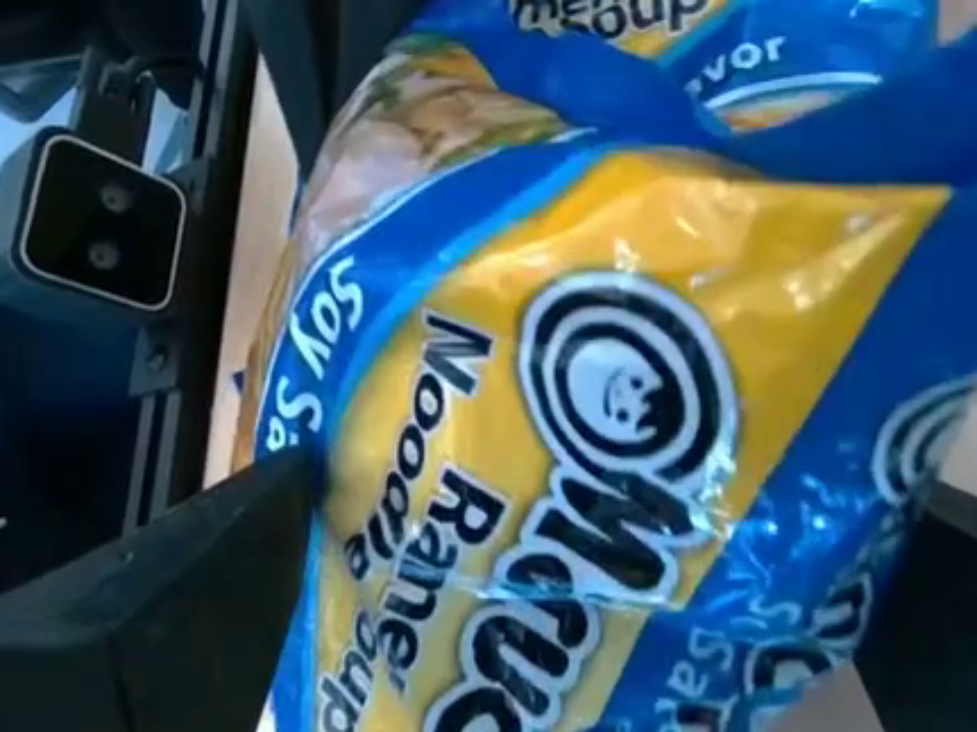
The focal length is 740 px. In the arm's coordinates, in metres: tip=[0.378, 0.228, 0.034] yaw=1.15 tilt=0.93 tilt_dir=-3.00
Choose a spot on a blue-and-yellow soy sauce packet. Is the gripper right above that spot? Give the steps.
Blue-and-yellow soy sauce packet: at (638, 402)
Where the gripper would land: (545, 479)
Gap right in the image ≈ 0.028 m
Gap up in the image ≈ -0.001 m
Image right, in the arm's axes = (cos(yaw), sin(yaw)) = (cos(1.15), sin(1.15)) = (0.408, 0.913)
Image up, in the arm's axes = (-sin(yaw), cos(yaw)) = (-0.913, 0.408)
Move = gap right × image right + gap up × image up = 0.028 × (0.408, 0.913) + (-0.001) × (-0.913, 0.408) = (0.012, 0.025) m
Target = tip + move = (0.378, 0.228) + (0.012, 0.025) = (0.390, 0.253) m
Distance to move = √(0.012² + 0.025²) = 0.028 m
Lined up (within 0.02 m)? 0.028 ≥ 0.02, so no
